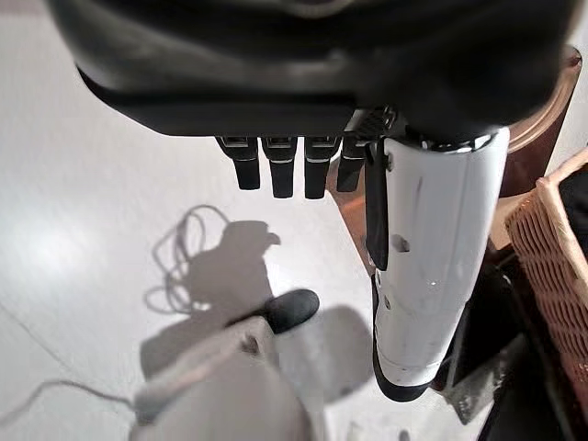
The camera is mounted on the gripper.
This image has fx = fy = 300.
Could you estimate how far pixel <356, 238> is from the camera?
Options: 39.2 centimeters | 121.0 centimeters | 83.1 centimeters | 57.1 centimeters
57.1 centimeters
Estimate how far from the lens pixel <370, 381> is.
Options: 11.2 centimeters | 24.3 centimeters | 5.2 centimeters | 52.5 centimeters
52.5 centimeters
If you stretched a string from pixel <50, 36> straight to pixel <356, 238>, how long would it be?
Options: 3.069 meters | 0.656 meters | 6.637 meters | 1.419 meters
0.656 meters
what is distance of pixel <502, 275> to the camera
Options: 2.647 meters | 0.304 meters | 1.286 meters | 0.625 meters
0.304 meters
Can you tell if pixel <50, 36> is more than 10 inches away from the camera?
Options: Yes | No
Yes
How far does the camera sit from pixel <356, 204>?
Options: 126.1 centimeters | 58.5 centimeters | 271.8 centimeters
58.5 centimeters
